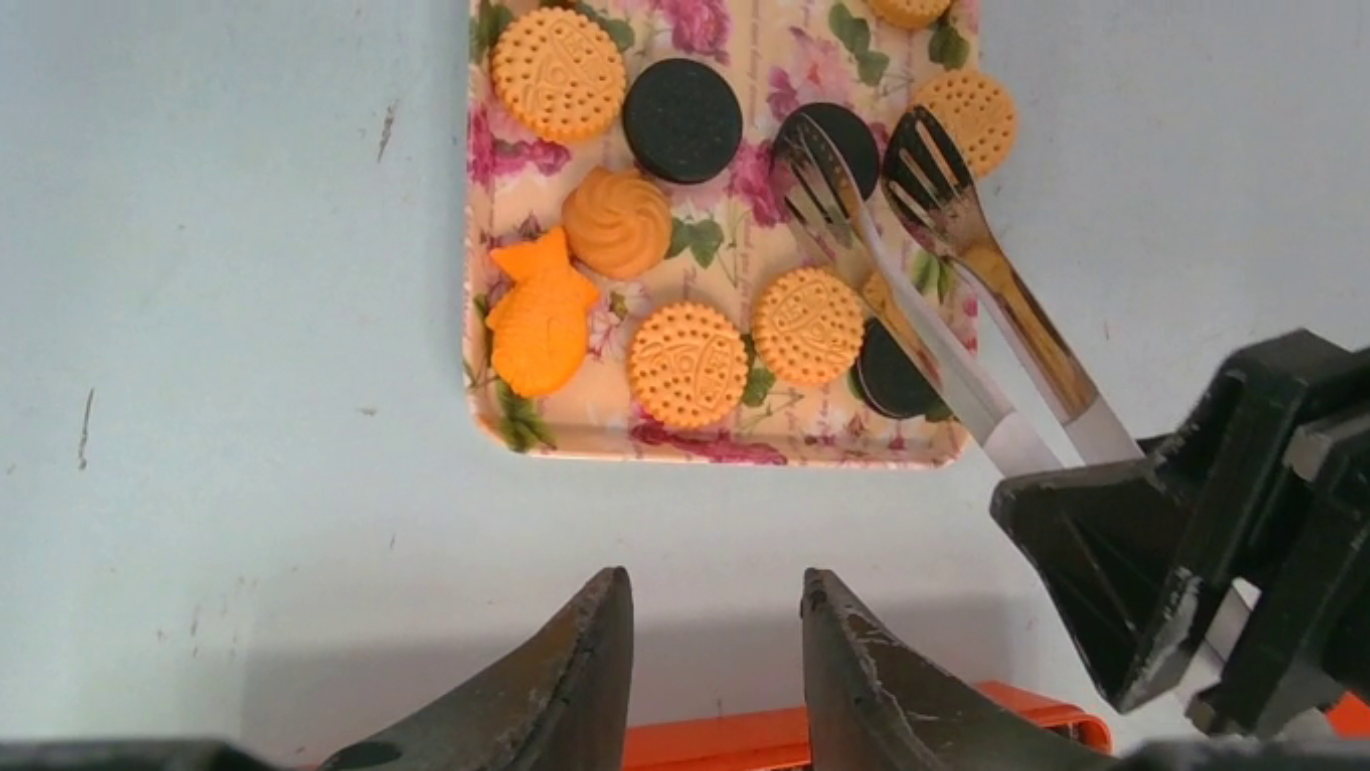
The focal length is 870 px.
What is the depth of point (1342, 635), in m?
0.173
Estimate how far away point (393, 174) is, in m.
0.306
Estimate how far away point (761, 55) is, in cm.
35.2
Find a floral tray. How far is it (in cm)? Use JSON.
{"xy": [799, 51], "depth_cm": 35.9}
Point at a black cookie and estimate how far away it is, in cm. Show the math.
Pixel: (680, 115)
Endpoints: (681, 59), (681, 184)
Size in pixels = 184 - 59 = 125 px
True size: about 4.8 cm
Distance = focal length * true size / size in pixels = 870 * 4.8 / 125 = 33.4 cm
